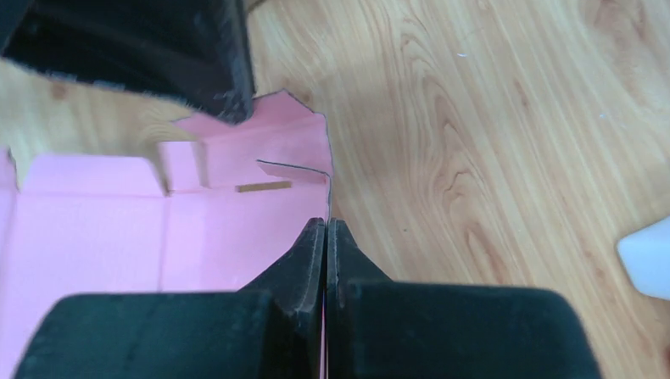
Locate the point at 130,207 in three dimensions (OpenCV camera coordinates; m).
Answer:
(-0.142, 0.012, 0.247)

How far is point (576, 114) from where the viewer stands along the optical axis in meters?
0.30

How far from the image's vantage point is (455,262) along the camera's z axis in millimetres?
274

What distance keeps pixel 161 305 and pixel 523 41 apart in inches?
13.40

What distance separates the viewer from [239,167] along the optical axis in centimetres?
25.7

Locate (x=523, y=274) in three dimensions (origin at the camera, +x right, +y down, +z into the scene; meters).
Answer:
(0.143, 0.064, 0.279)

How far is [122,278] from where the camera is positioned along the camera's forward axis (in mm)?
240

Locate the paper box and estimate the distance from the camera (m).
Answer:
(138, 240), 0.245 m

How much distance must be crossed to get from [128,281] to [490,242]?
26.1 centimetres

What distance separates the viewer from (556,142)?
29.2 centimetres

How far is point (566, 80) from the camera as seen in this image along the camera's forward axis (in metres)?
0.30

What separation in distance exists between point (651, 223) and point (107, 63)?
37.7cm

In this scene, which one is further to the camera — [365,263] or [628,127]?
[628,127]

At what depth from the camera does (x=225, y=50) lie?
0.370 feet

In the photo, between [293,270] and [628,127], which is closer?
[293,270]

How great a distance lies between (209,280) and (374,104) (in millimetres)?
175

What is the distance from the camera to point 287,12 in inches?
10.94

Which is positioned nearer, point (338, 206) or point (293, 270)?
point (293, 270)
